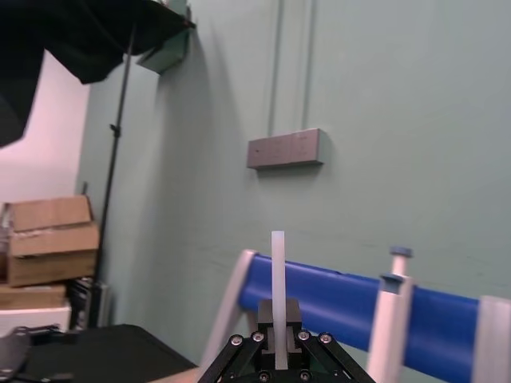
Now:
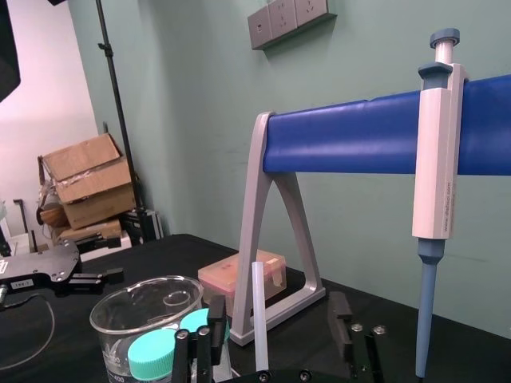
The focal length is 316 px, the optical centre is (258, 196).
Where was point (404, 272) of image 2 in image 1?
out of view
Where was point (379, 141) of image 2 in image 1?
[343, 313]
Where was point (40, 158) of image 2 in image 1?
[7, 204]
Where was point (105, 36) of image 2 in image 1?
[118, 120]
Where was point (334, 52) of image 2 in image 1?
[317, 191]
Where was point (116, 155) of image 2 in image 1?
[87, 219]
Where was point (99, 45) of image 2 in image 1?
[111, 125]
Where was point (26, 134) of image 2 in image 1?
[1, 175]
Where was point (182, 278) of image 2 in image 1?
out of view
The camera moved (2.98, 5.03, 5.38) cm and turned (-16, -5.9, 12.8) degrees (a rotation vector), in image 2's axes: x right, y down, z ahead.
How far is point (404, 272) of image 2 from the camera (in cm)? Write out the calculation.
In image 1: out of view, so can't triangulate
Depth by eye ≈ 70.6 cm
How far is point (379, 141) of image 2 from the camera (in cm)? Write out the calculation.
In image 1: (343, 313)
Lens distortion: small
Corrected for the turn = (343, 313) rotated by (16, 5.9, -12.8) degrees = (387, 198)
Disparity in y = 198 - 141 = 57 px
Pixels from centre = 198 - 196 = 2 px
Depth = (focal length · move down - pixels from centre · move ahead) / disparity = (316 · 5.03 - 2 · 5.38) / 57 = (1589.48 - 10.76) / 57 = 1578.72 / 57 = 27.7 cm
